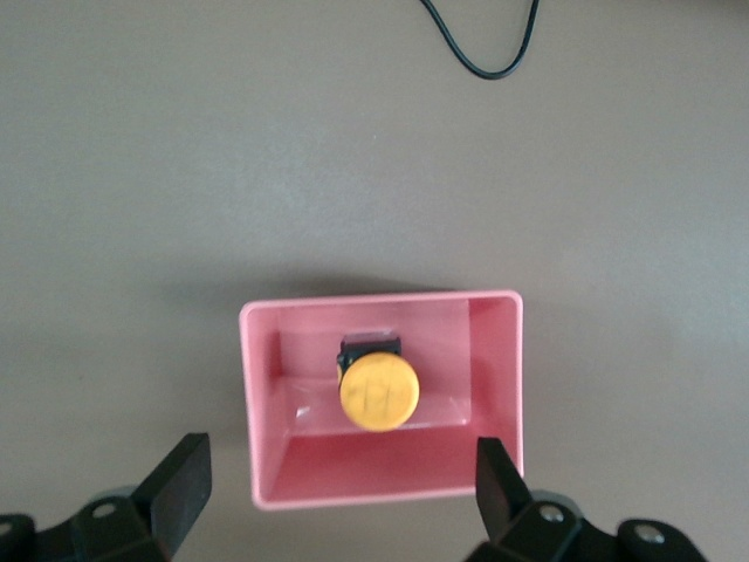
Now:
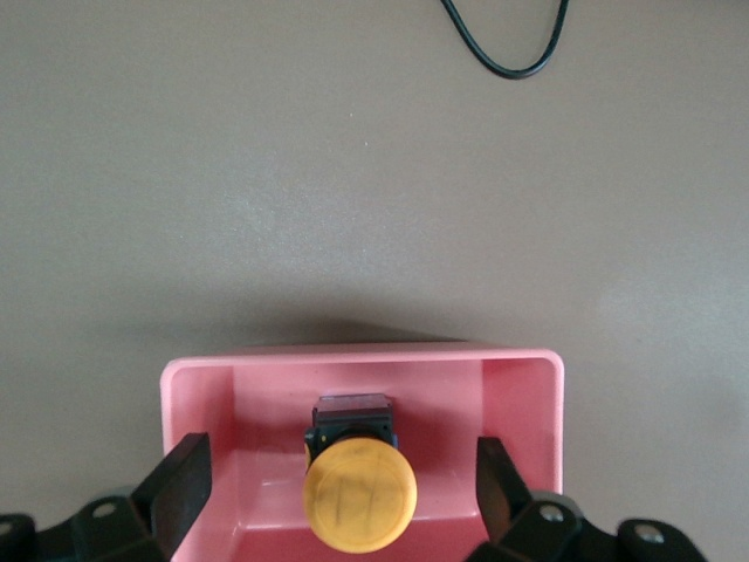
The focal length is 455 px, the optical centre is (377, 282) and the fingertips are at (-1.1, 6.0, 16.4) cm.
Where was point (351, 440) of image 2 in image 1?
[372, 354]
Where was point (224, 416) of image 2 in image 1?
[275, 349]
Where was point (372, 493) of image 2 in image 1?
[388, 388]
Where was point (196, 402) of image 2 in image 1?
[260, 336]
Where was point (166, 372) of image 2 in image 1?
[244, 311]
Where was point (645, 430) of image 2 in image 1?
[598, 357]
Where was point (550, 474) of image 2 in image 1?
[514, 383]
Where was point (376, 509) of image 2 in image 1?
[391, 400]
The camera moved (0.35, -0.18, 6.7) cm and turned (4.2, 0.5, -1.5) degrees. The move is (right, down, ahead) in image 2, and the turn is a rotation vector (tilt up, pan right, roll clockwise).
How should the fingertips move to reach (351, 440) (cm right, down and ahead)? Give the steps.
Match in image 1: (372, 354)
Lens distortion: small
With the camera's turn undone = (372, 354) rotated by (-4.2, -0.5, 1.5) degrees = (366, 388)
Parallax in y = 388 − 440 = -52 px
Pixels from centre = 388 − 282 = 106 px
Depth = (focal length × move down − pixels from centre × move ahead) ÷ parallax = (455 × (-0.18) − 106 × 6.7) ÷ (-52) = (-81.9 − 710.2) ÷ (-52) = -792.1 ÷ (-52) = 15.2 cm
Right of the camera = (x − centre x) × depth ÷ focal length = (351 − 377) × 15.2 ÷ 455 = -0.9 cm
Down from the camera = (y − centre y) × depth ÷ focal length = (440 − 282) × 15.2 ÷ 455 = 5.3 cm
Offset = (right, down, depth) − fingertips = (-0.9, 5.3, 15.2) − (-1.1, 6.0, 16.4) = (0.2, -0.7, -1.2) cm
If I closed now, would that point be between the fingertips? yes
